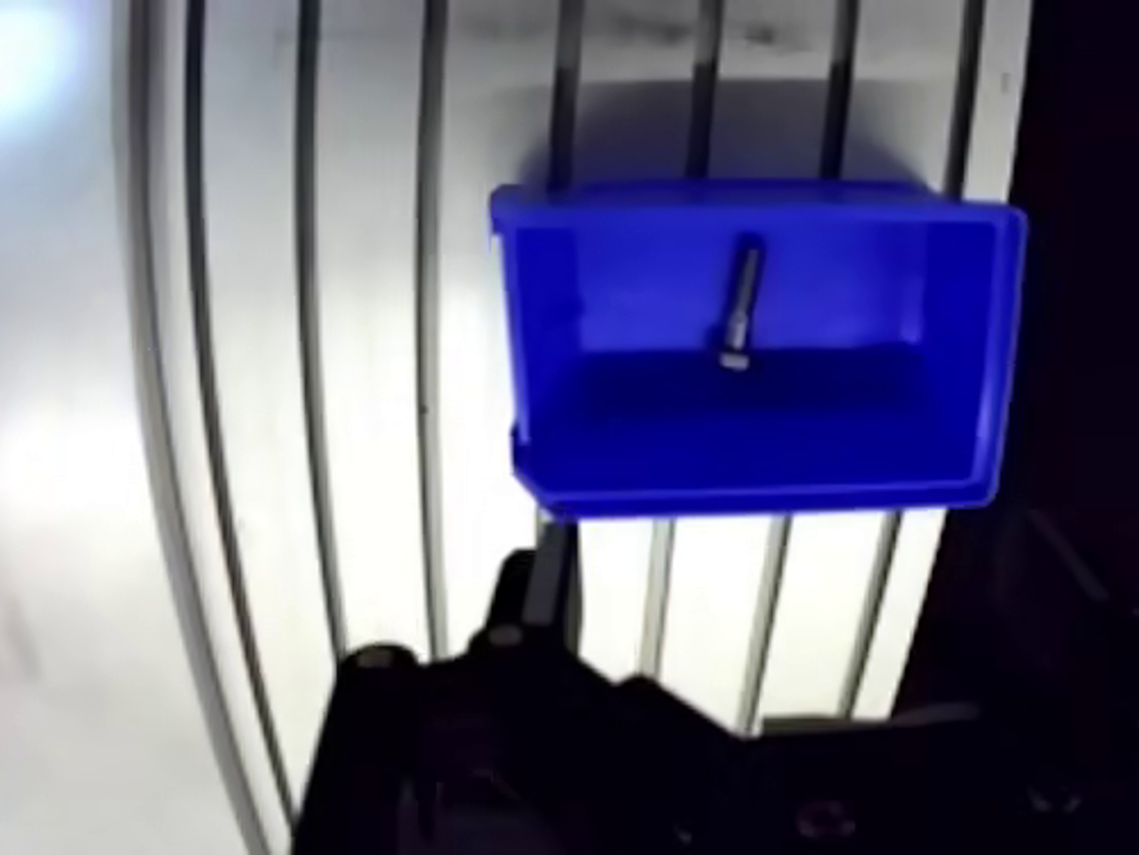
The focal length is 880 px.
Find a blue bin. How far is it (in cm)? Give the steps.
Pixel: (855, 424)
Endpoints: (511, 353), (1013, 340)
Span in pixels = sqrt((1013 - 511)**2 + (353 - 340)**2) = 502 px
Physical span ~ 17.1 cm
Distance = focal length * physical span / span in pixels = 880 * 17.1 / 502 = 30.0 cm
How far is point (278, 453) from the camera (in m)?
0.354
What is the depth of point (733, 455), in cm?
30.6
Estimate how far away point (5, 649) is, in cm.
38.8
